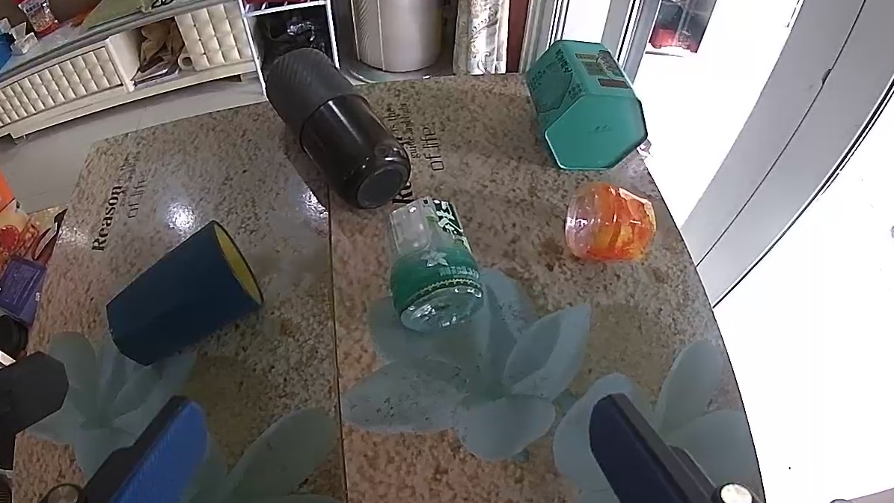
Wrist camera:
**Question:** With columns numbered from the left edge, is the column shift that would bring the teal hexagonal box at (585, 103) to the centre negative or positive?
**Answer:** negative

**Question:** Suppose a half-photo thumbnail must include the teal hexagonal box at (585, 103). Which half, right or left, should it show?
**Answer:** right

